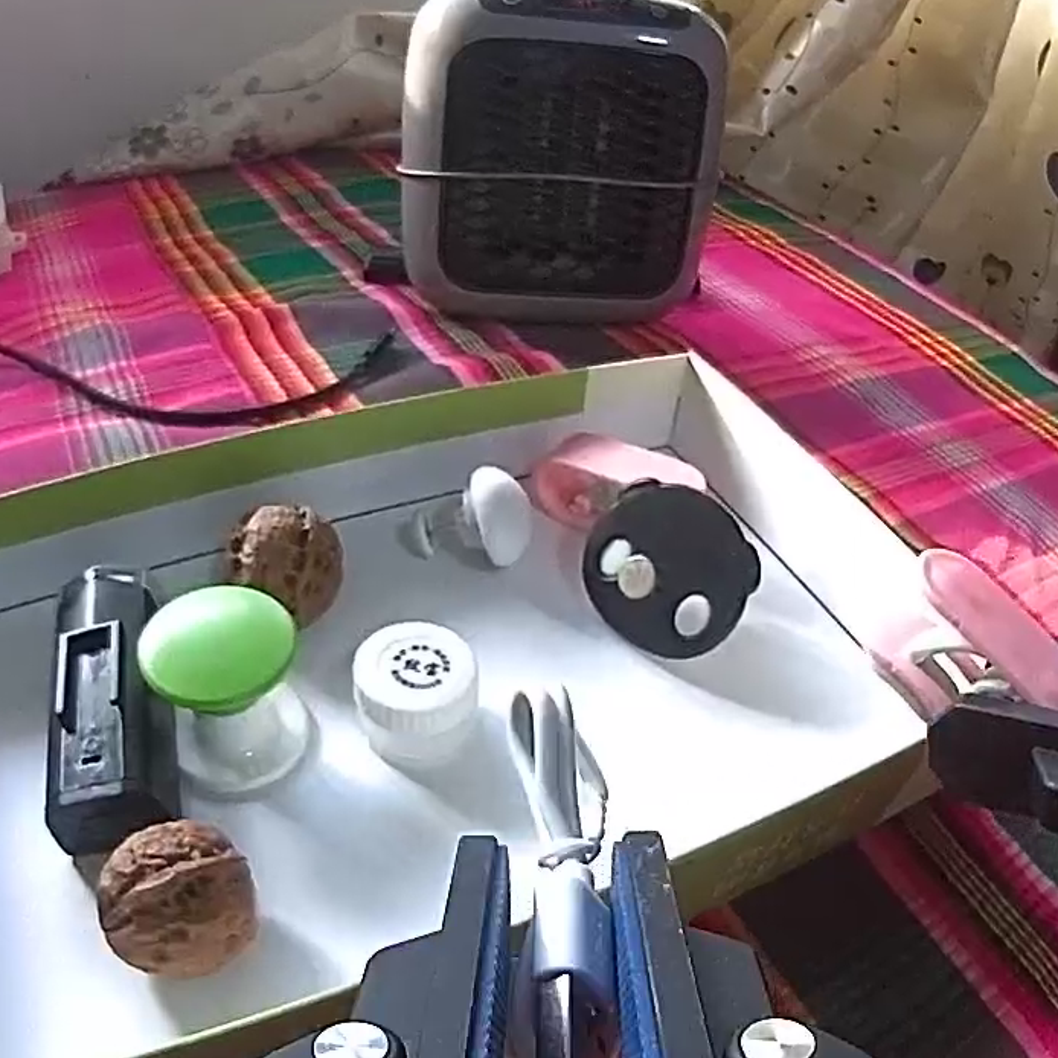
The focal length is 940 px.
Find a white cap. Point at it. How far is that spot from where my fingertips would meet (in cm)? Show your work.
Where the fingertips would meet: pixel (552, 867), depth: about 13.1 cm
White cap: pixel (415, 676), depth: about 19.6 cm
Ahead = object depth - fingertip depth = 19.6 - 13.1 = 6.5 cm
Right of the fingertips: about -2.9 cm
Down from the fingertips: about -2.4 cm
Total distance = sqrt(ahead^2 + right^2 + down^2) = sqrt(6.5^2 + (-2.9)^2 + (-2.4)^2) = 7.5 cm
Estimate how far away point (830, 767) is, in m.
0.216
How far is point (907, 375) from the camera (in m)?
0.374
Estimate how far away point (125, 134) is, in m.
0.450
